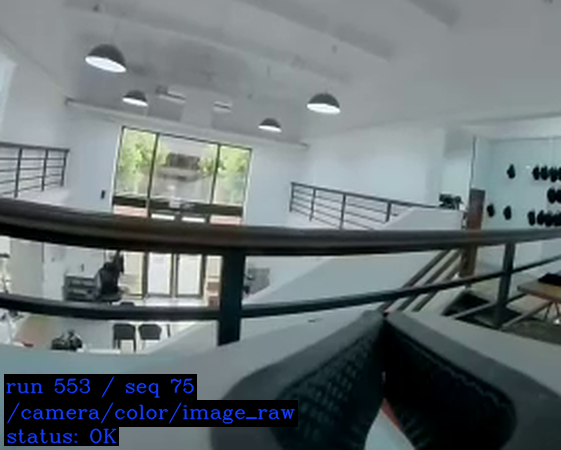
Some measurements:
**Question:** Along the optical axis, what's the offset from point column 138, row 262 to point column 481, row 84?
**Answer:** about -4.58 meters

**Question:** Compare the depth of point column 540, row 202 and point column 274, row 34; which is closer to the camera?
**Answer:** point column 540, row 202

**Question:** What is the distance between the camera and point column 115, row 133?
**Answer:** about 7.08 meters

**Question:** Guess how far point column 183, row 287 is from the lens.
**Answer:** about 8.11 meters

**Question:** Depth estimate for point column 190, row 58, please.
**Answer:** about 5.70 meters

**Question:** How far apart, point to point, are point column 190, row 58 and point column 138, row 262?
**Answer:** about 4.87 meters

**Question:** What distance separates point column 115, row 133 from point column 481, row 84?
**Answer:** about 7.81 meters

